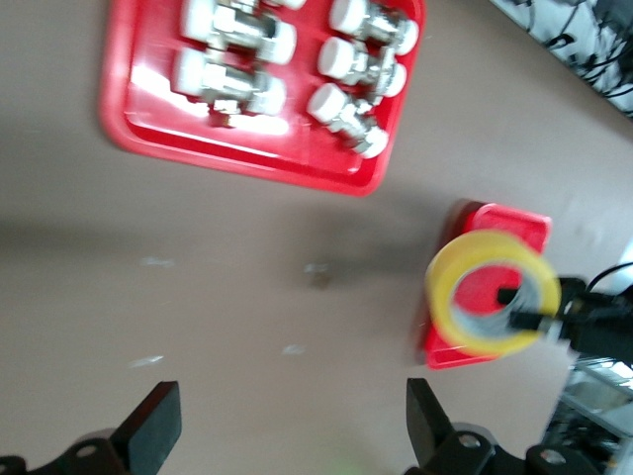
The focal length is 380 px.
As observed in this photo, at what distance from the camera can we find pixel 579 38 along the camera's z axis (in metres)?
0.698

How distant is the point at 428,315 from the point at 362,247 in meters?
0.237

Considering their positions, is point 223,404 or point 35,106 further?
point 223,404

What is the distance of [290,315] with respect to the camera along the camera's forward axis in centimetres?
55.1

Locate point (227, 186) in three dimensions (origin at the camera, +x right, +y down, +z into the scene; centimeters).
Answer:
(-10.7, -6.4, 44.6)

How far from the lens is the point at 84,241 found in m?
0.387

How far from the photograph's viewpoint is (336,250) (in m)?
0.558

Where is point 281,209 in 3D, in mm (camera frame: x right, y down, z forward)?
(-49, -41, 491)

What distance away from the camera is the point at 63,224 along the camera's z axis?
1.222 feet

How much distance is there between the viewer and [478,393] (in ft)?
3.047

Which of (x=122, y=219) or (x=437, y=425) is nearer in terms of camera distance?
(x=437, y=425)

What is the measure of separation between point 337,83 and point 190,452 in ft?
1.762

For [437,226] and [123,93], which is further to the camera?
[437,226]

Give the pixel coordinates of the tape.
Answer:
[492, 295]

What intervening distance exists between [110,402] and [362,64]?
1.627 ft

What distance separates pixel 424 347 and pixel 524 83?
1.682 feet

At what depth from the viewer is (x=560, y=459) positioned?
0.303 feet

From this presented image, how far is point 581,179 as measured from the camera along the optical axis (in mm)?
861
